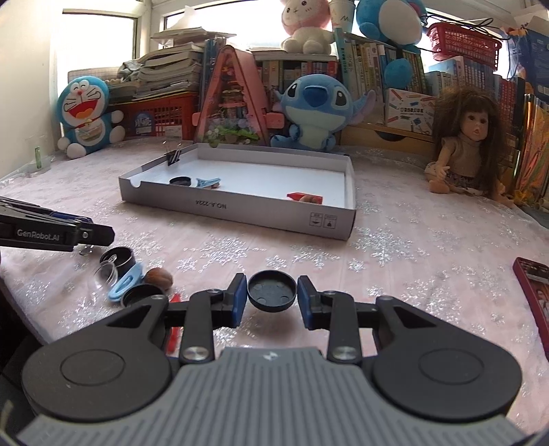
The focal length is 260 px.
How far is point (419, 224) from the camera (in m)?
0.29
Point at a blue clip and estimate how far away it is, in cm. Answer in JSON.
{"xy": [132, 278], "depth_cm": 17.6}
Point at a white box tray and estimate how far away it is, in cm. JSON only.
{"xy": [258, 177], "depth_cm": 40.8}
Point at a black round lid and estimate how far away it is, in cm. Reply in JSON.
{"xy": [271, 290], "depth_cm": 15.8}
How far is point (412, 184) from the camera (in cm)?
42.8
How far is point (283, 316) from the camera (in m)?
0.16
